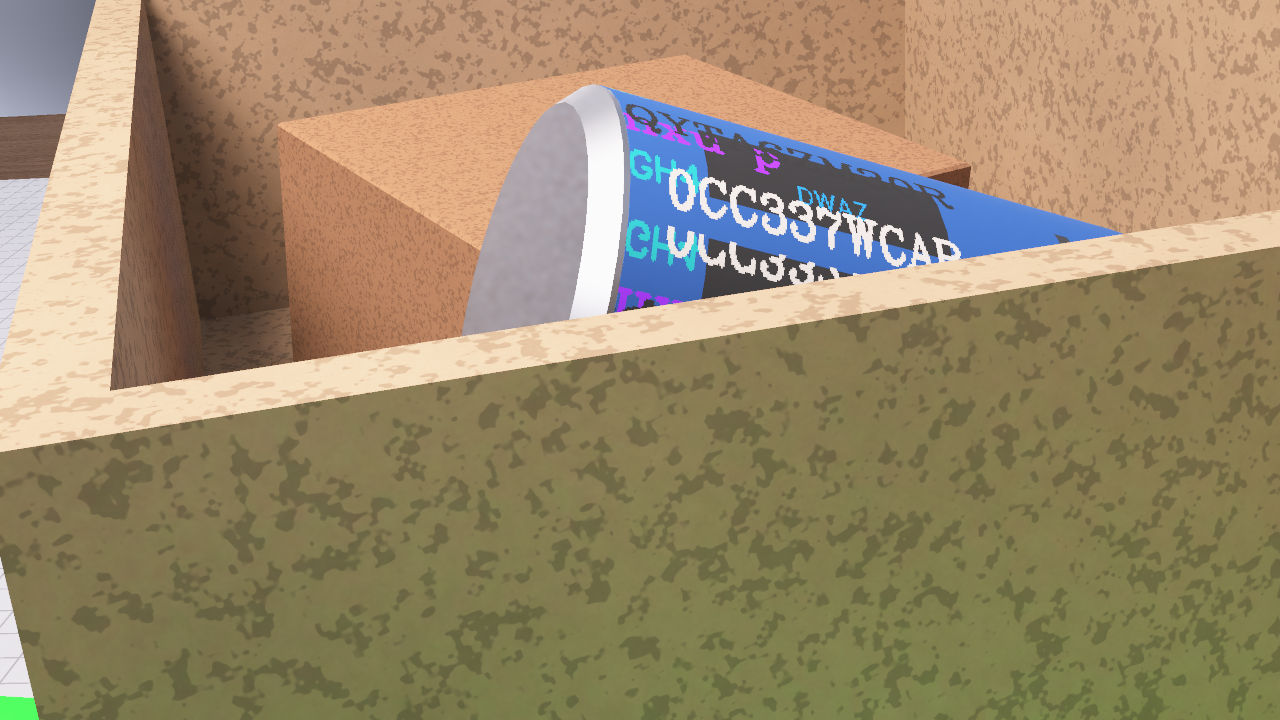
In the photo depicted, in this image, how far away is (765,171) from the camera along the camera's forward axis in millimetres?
248

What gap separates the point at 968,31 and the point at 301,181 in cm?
26.8

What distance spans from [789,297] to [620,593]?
0.044 m

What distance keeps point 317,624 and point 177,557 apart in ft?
0.063

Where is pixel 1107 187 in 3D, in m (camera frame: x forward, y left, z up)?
(0.485, -0.141, 0.052)

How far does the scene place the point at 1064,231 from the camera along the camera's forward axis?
0.273 m

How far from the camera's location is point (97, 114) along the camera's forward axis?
345 millimetres

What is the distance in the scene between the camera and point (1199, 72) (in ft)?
1.412

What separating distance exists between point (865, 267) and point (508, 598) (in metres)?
0.080

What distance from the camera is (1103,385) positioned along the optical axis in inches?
8.49

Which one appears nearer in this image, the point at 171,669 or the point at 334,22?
the point at 171,669

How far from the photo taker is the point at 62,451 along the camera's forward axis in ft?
0.592

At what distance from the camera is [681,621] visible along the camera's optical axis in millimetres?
210

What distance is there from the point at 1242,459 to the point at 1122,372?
0.026m

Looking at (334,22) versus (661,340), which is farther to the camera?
(334,22)

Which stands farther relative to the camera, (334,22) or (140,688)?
(334,22)

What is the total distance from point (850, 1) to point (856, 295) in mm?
412

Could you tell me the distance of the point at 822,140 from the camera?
0.392 m

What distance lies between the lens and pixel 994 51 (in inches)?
21.29

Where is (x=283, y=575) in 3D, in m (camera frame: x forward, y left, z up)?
(0.193, 0.043, -0.026)

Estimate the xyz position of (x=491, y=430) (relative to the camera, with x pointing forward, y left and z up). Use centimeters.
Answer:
(19.4, 1.8, -0.9)
